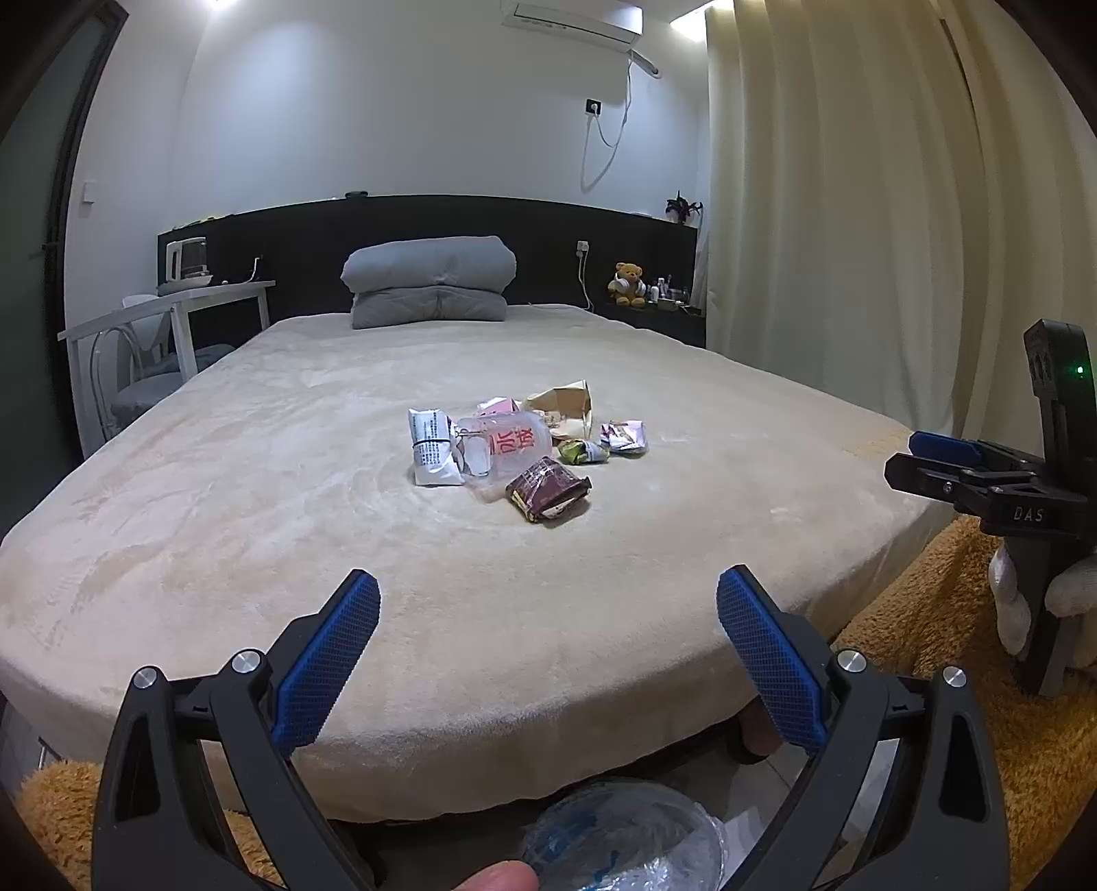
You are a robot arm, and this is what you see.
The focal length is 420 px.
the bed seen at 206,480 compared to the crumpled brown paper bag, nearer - The bed
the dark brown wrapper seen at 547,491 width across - 5.5 cm
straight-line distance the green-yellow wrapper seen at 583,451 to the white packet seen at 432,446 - 15.0 cm
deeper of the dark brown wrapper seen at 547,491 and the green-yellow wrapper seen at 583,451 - The green-yellow wrapper
